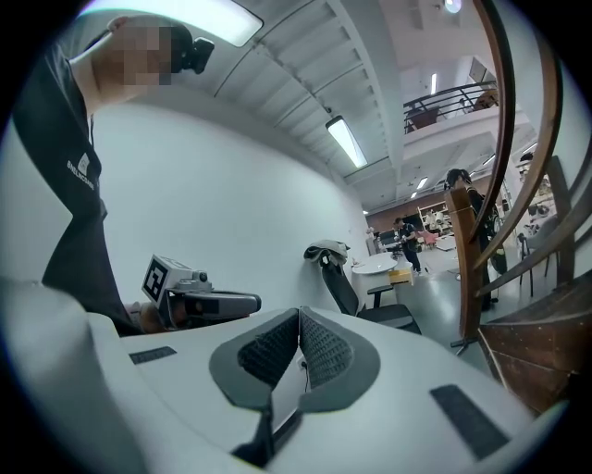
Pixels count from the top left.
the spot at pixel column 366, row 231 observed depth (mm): 3256
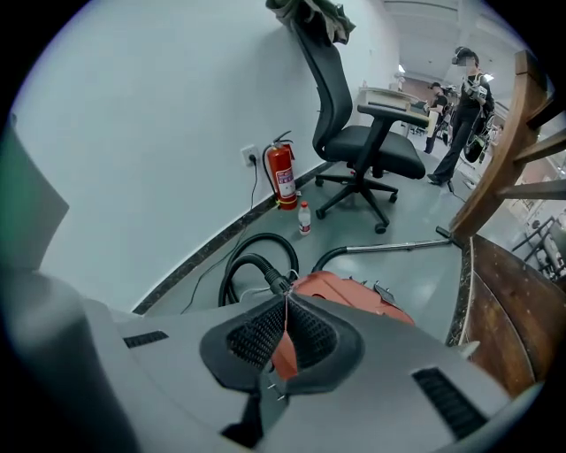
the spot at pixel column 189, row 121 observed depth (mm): 404
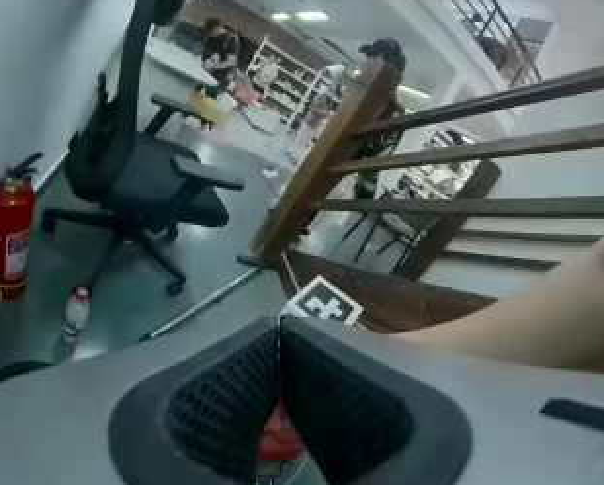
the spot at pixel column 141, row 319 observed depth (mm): 1077
